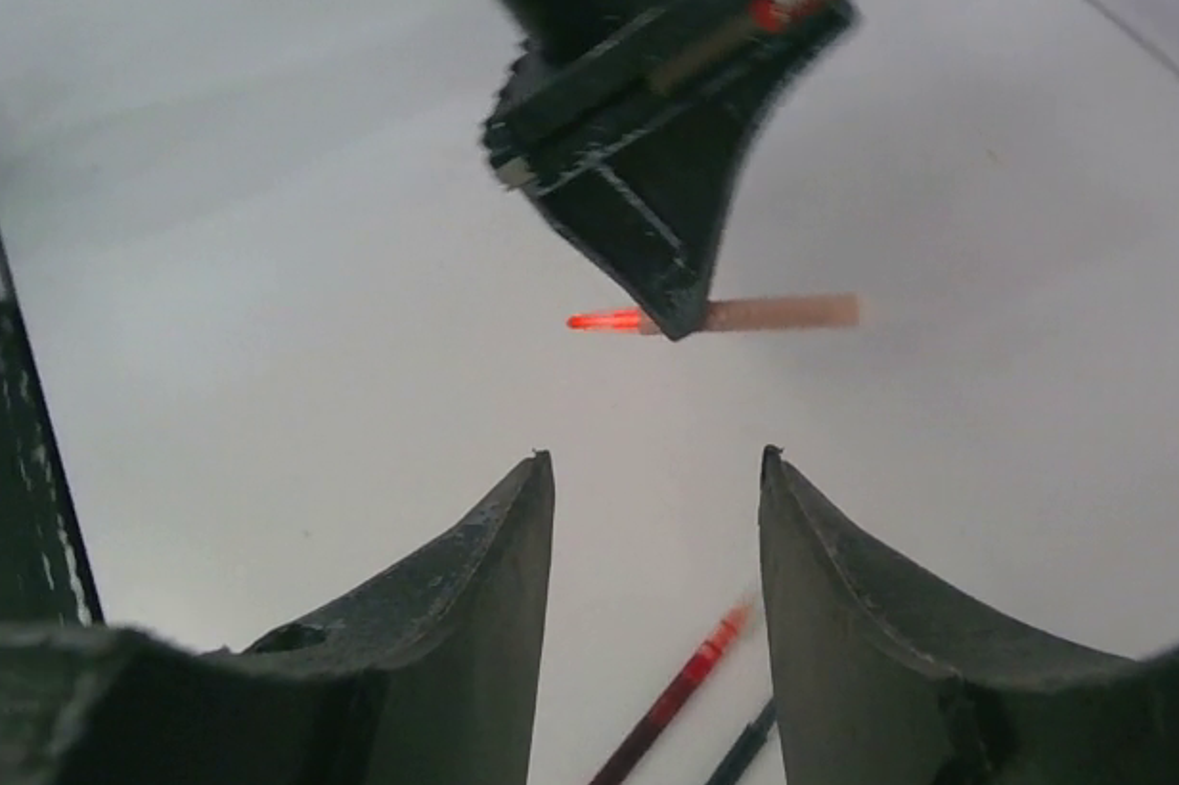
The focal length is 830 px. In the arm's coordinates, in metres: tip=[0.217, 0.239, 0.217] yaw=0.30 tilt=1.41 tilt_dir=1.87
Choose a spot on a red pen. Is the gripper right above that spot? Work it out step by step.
Red pen: at (622, 761)
Where the gripper would land: (628, 684)
Error right in the picture ≈ -0.002 m
Error up in the picture ≈ -0.030 m
Picture right, in the arm's axes = (cos(yaw), sin(yaw)) = (cos(0.30), sin(0.30)) = (0.955, 0.296)
Picture up, in the arm's axes = (-sin(yaw), cos(yaw)) = (-0.296, 0.955)
Move = error right × picture right + error up × picture up = -0.002 × (0.955, 0.296) + (-0.030) × (-0.296, 0.955) = (0.007, -0.029) m
New position = tip + move = (0.217, 0.239) + (0.007, -0.029) = (0.224, 0.210) m
Length of the move = √(0.007² + (-0.029)²) = 0.030 m
Lined up (within 0.02 m)? 0.030 ≥ 0.02, so no
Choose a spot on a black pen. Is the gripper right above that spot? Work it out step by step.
Black pen: at (753, 738)
Where the gripper would land: (628, 684)
Error right in the picture ≈ 0.049 m
Error up in the picture ≈ -0.020 m
Picture right, in the arm's axes = (cos(yaw), sin(yaw)) = (cos(0.30), sin(0.30)) = (0.955, 0.296)
Picture up, in the arm's axes = (-sin(yaw), cos(yaw)) = (-0.296, 0.955)
Move = error right × picture right + error up × picture up = 0.049 × (0.955, 0.296) + (-0.020) × (-0.296, 0.955) = (0.053, -0.005) m
New position = tip + move = (0.217, 0.239) + (0.053, -0.005) = (0.270, 0.234) m
Length of the move = √(0.053² + (-0.005)²) = 0.053 m
Lined up (within 0.02 m)? 0.053 ≥ 0.02, so no
